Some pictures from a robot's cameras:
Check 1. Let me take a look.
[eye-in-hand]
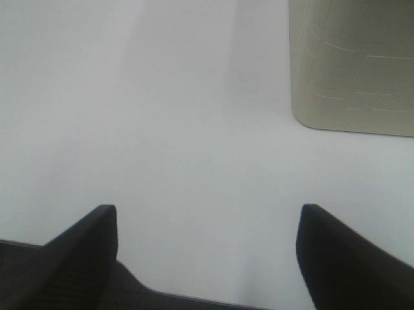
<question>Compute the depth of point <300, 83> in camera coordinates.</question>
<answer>In camera coordinates, point <300, 83> has a depth of 360 mm.</answer>
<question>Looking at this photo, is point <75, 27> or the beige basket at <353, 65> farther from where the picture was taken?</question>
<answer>Between point <75, 27> and the beige basket at <353, 65>, the object deeper in the scene is point <75, 27>.</answer>
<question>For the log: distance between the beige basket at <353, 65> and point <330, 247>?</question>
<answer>The beige basket at <353, 65> and point <330, 247> are 251 mm apart.</answer>
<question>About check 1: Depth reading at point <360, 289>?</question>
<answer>The distance between the lens and point <360, 289> is 78 mm.</answer>
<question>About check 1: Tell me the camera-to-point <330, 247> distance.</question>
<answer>From the lens, point <330, 247> is about 94 mm away.</answer>
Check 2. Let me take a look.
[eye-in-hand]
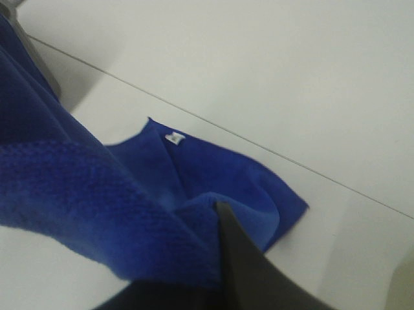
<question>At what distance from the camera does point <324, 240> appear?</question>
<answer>The camera sees point <324, 240> at a depth of 512 mm.</answer>
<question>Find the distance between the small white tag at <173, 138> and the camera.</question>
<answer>From where the picture was taken, the small white tag at <173, 138> is about 580 mm away.</answer>
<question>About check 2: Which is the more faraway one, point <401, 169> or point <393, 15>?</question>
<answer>Given point <401, 169> and point <393, 15>, the farther one from the lens is point <393, 15>.</answer>
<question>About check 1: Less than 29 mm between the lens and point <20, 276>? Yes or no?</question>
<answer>no</answer>
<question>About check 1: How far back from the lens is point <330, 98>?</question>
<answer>Measured from the camera, point <330, 98> is 344 mm away.</answer>
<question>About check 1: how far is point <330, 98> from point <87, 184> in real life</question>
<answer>The real-world distance between point <87, 184> and point <330, 98> is approximately 278 mm.</answer>
